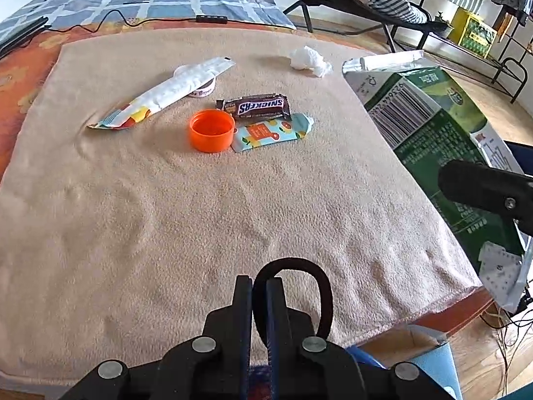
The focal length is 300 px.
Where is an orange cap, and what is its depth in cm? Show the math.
Position in the image: (213, 140)
Endpoints: (188, 130), (233, 130)
Size in the image = 233 - 188 = 45 px
Physical size: about 4.5 cm
Distance = focal length * physical size / size in the image = 300 * 4.5 / 45 = 30.0 cm
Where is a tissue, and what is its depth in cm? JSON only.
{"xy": [303, 58], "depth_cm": 42.0}
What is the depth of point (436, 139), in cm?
12.0
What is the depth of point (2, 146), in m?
0.257
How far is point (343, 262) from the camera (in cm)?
24.6
